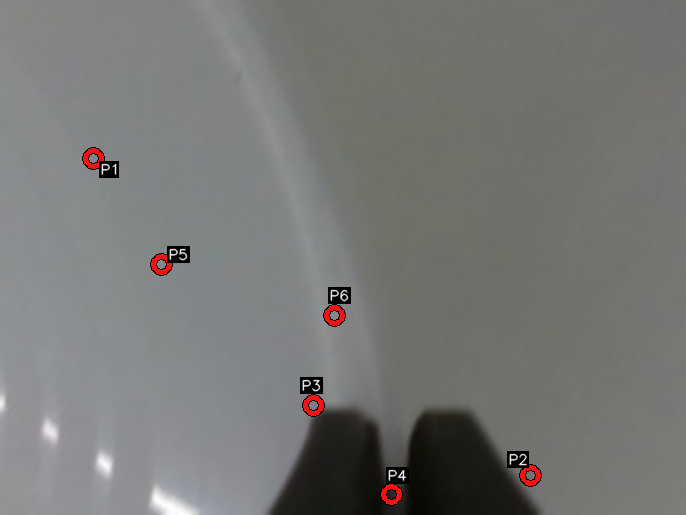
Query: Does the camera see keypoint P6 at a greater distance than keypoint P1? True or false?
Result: true
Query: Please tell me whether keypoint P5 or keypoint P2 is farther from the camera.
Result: keypoint P2
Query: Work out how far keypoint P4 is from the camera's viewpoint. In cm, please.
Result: 14.7 cm
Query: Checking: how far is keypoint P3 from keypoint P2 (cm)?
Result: 3.9 cm
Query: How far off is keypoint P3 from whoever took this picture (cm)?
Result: 15.1 cm
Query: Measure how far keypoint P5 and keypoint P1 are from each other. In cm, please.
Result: 1.5 cm
